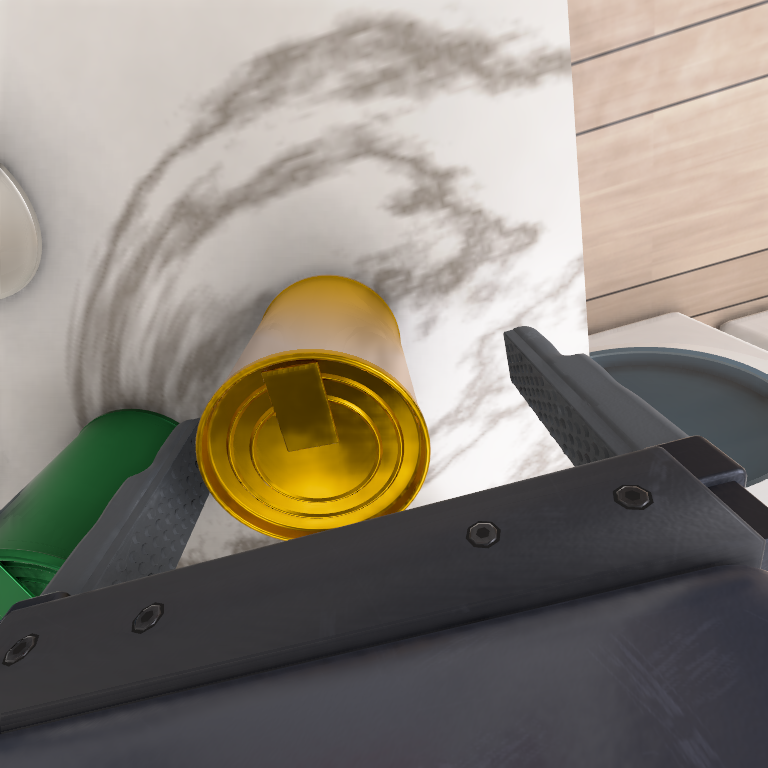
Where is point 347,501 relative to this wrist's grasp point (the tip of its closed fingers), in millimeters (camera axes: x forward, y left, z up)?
(-31, 1, -29)

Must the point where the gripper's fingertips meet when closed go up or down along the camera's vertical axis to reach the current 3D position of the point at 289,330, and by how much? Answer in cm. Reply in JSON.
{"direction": "up", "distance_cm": 2.0}

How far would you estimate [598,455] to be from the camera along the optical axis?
92 mm

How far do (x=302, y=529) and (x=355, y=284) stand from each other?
0.096 meters

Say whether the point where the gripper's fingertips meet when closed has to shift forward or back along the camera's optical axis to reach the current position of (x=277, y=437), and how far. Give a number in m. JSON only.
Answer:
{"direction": "back", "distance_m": 0.042}

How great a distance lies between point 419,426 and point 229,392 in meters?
0.049

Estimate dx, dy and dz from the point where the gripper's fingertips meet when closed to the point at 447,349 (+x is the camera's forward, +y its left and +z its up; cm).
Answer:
(3.8, -3.9, 2.1)

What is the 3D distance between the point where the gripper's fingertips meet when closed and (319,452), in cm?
4.2

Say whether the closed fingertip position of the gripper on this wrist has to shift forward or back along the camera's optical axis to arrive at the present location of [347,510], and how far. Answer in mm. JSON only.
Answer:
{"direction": "back", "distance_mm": 30}

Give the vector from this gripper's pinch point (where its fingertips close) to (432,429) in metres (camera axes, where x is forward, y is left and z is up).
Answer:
(0.057, -0.034, -0.017)

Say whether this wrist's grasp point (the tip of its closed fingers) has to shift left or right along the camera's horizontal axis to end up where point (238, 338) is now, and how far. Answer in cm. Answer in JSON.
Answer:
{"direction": "left", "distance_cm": 5.3}

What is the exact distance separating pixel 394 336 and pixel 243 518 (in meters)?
0.076

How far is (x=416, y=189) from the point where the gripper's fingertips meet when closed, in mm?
83

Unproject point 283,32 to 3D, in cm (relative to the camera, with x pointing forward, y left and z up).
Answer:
(13.9, 3.3, 11.5)

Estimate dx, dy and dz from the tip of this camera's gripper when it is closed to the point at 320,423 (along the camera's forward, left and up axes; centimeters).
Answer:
(-4.6, 0.6, -0.5)

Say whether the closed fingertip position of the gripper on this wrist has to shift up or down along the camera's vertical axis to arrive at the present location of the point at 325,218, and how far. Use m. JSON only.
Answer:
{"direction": "up", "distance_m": 0.069}

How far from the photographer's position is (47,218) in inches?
6.27

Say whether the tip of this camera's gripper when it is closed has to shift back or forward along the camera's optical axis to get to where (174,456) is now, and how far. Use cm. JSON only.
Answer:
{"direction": "back", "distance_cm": 2.2}

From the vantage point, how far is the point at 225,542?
237 millimetres

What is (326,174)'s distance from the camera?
0.159 meters
